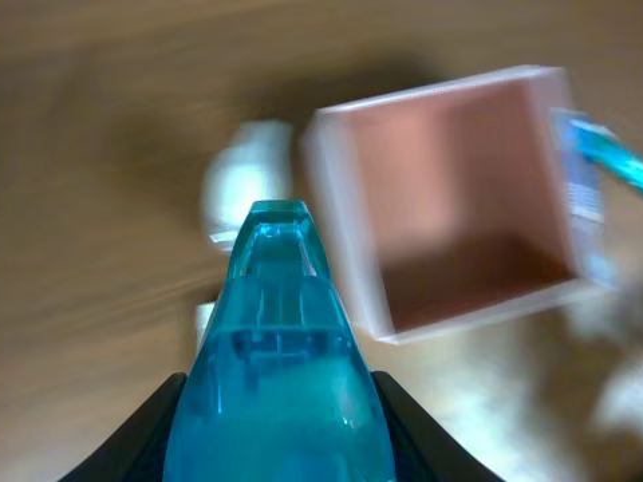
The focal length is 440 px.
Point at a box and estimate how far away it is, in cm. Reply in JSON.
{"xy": [453, 182], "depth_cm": 43.9}
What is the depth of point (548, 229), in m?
0.413
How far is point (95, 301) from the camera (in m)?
0.405
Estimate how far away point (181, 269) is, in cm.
41.3
